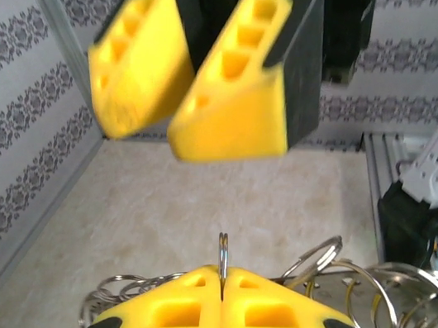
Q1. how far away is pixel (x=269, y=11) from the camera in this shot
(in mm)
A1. 107 mm

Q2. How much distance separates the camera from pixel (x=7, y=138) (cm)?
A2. 68.9 cm

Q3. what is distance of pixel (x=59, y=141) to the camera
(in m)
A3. 0.833 m

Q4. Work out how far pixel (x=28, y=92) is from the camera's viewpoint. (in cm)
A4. 73.5 cm

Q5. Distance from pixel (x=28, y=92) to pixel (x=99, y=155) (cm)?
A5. 24.2 cm

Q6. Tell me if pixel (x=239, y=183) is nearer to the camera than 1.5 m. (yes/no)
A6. yes

